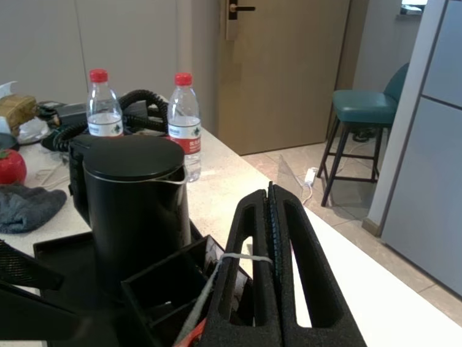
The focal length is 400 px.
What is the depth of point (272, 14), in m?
2.52
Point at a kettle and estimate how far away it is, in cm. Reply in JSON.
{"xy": [129, 177], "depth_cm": 42.5}
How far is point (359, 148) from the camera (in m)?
2.85
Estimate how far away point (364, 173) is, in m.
2.50
